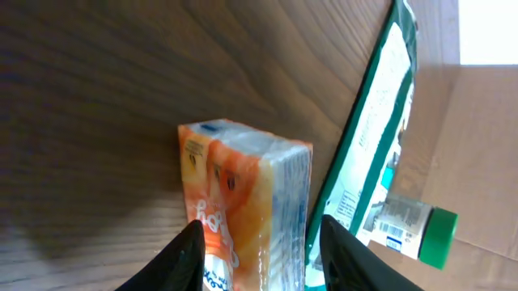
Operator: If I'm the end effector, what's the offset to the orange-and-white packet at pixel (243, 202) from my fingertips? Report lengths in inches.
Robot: left: 0.2 in / up: 0.8 in / back: 0.2 in
